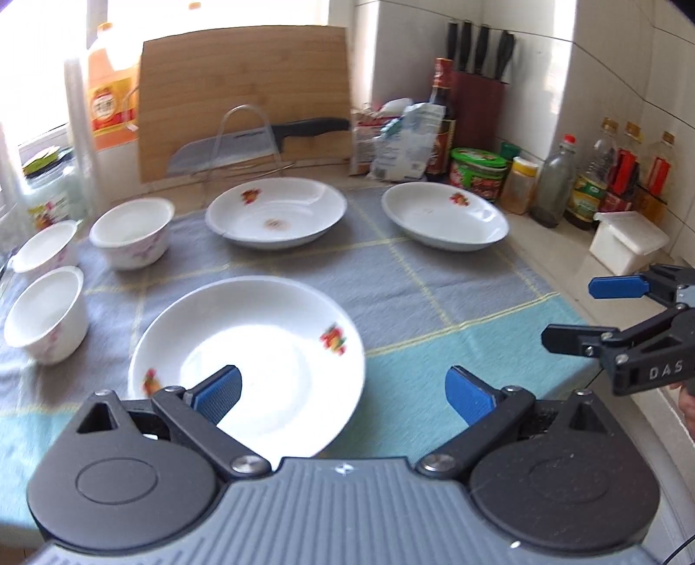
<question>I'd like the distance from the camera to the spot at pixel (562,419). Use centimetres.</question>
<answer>The spot at pixel (562,419) sits about 6.8 centimetres away.</answer>
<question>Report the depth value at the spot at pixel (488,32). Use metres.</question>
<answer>0.448 metres or so.</answer>
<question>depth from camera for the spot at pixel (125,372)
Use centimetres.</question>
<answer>It's 23.5 centimetres away.</answer>
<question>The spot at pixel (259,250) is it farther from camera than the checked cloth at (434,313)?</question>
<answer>Yes.</answer>
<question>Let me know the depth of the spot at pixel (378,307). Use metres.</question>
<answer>It's about 0.322 metres away.</answer>
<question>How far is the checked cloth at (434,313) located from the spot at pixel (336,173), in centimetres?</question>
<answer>Best guess: 37.4 centimetres.</answer>
